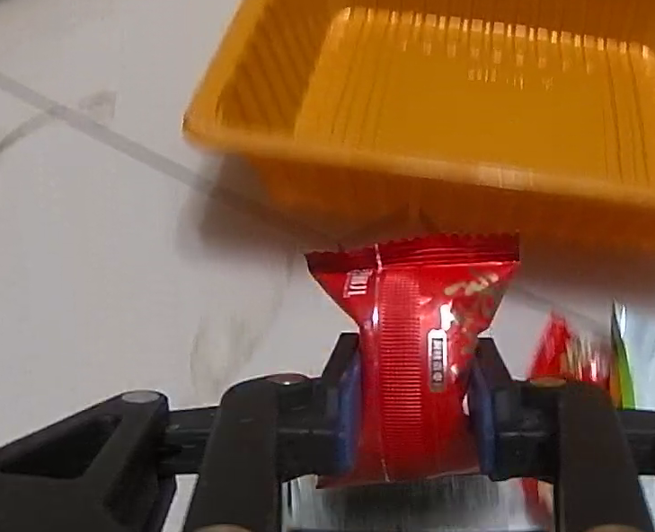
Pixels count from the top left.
pixel (140,383) camera distance: 28.8 cm
pixel (245,318) depth estimate: 30.4 cm
farthest of pixel (501,20) and pixel (319,521): pixel (501,20)
Euclidean pixel (370,6)–pixel (501,20): 8.6 cm
true distance pixel (47,20) to pixel (319,521): 39.6 cm
pixel (140,383) ↔ pixel (245,318) distance: 5.7 cm
pixel (370,6) z-depth: 41.2 cm
lens-to-pixel (47,20) distance: 43.7 cm
